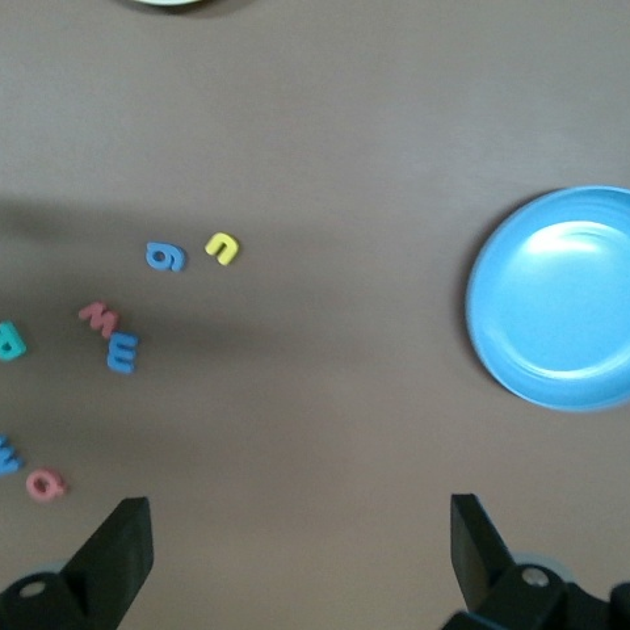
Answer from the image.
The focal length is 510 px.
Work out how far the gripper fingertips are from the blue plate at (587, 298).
About 382 mm.
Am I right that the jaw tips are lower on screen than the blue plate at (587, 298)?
Yes.
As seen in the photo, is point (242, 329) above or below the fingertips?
Above.
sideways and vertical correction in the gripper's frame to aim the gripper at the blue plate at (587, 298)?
Right 239 mm and up 42 mm.
